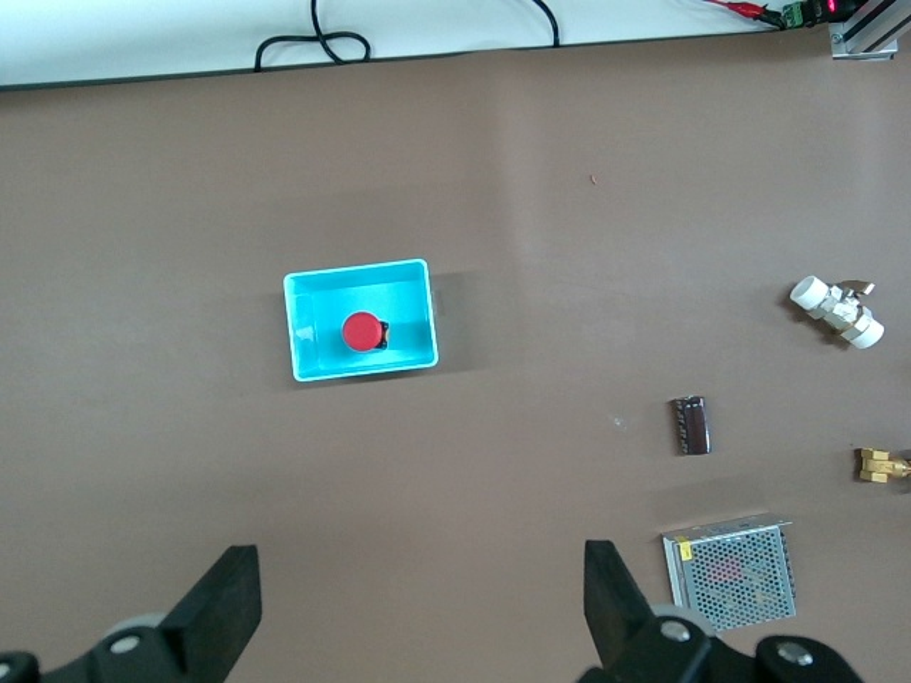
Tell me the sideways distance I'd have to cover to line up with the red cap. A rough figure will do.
9 cm to the left
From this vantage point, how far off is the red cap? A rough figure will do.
about 54 cm
